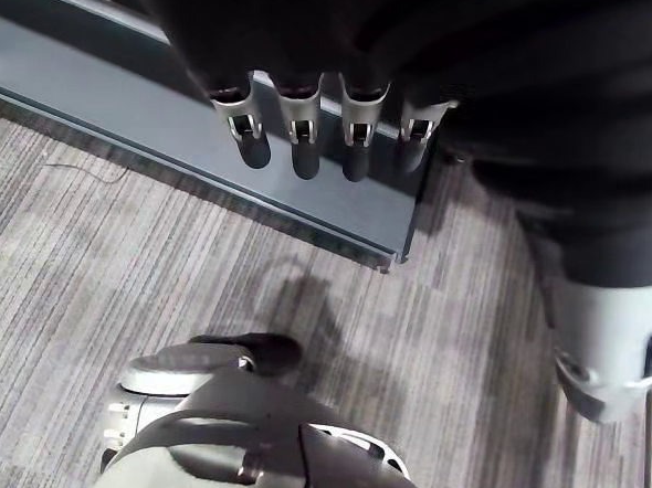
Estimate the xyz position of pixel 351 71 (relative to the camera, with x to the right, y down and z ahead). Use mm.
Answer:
(7, -43, 86)

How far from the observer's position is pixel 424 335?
628 mm

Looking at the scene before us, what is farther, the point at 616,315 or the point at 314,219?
the point at 314,219

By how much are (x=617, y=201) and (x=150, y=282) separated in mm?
607

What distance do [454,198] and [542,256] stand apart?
669mm

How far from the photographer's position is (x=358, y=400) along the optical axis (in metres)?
0.58

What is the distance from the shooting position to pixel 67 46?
1.583ft

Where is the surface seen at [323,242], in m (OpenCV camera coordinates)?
(-0.003, -0.003, 0.630)

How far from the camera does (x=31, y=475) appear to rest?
0.47m

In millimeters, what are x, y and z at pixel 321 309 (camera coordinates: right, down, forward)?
(-7, 118, 603)

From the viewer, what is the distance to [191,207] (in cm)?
60.2

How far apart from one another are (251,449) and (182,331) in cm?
47.9

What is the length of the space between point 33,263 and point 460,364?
73.4 cm

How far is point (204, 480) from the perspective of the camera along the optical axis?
0.373 ft

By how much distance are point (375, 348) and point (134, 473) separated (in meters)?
0.52

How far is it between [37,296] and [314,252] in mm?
427

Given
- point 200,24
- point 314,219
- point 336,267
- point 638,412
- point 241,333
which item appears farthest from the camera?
point 638,412

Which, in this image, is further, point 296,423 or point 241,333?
point 241,333

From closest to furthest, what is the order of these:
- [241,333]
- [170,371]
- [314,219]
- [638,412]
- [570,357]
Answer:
[570,357] → [170,371] → [314,219] → [241,333] → [638,412]

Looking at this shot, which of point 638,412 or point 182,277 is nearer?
point 182,277

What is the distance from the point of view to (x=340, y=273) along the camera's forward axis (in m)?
0.62

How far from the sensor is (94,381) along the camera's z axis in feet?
1.70

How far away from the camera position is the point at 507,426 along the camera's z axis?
0.62 m
